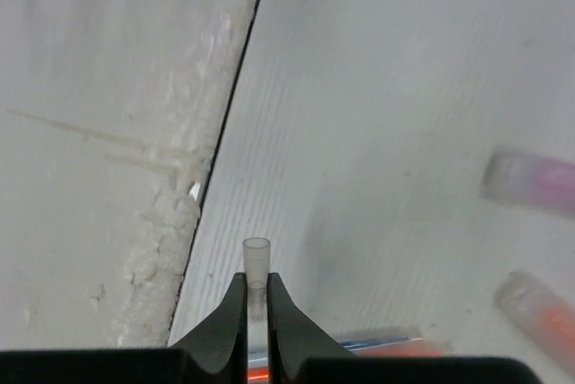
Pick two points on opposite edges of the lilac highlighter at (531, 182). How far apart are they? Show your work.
Physical span ≈ 2.6 cm
Edge pixels: (527, 205), (537, 156)
Span in the image = √((537 - 527)² + (205 - 156)²) = 50 px
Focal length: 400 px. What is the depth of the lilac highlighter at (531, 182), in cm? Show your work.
Distance from the camera = focal length × physical span / span in the image = 400 × 2.6 / 50 = 20.8 cm
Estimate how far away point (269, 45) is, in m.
0.22
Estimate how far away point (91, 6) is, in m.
0.23
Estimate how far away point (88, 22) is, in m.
0.23
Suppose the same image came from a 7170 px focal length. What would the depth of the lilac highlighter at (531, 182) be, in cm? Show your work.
Distance from the camera = focal length × physical span / span in the image = 7170 × 2.6 / 50 = 372.8 cm
